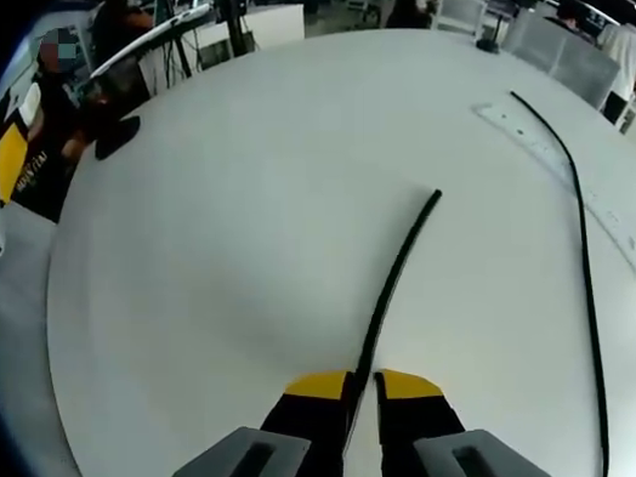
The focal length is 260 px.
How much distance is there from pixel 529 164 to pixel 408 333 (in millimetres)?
225

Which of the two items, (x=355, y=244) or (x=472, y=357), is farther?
(x=355, y=244)

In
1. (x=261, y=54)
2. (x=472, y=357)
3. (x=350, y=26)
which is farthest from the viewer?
(x=350, y=26)

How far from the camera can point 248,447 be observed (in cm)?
5.1

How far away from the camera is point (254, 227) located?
179 mm

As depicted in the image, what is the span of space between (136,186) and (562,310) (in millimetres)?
407

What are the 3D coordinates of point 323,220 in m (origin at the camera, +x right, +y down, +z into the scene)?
(0.004, -0.012, 0.176)

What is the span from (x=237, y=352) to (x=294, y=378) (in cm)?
3.6

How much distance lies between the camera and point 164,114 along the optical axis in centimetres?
32.9

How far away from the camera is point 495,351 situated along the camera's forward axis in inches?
4.44

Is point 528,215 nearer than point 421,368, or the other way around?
point 421,368

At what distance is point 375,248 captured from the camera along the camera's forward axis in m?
0.160

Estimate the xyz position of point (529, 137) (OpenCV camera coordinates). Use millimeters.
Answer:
(255, -131, 221)

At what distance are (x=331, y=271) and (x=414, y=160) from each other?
122 mm

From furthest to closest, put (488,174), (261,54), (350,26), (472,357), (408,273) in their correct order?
1. (350,26)
2. (261,54)
3. (488,174)
4. (408,273)
5. (472,357)

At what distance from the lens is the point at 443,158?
20.2 cm

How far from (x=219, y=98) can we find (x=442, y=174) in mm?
318

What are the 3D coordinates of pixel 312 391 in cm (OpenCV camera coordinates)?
(-0.4, 5.7, 8.4)

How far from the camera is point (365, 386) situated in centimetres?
11.4

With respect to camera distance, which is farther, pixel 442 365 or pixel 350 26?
pixel 350 26

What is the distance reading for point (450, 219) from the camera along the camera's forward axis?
0.545 feet

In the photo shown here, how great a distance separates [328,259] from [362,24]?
4.594 metres

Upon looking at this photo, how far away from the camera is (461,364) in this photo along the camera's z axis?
4.45 inches
